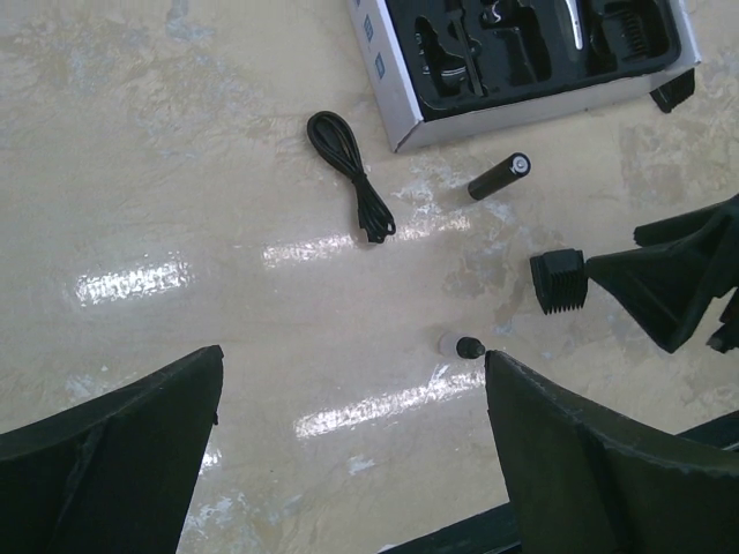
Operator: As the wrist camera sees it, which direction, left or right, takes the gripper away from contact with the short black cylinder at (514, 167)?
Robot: left
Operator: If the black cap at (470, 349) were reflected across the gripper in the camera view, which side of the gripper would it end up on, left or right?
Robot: left
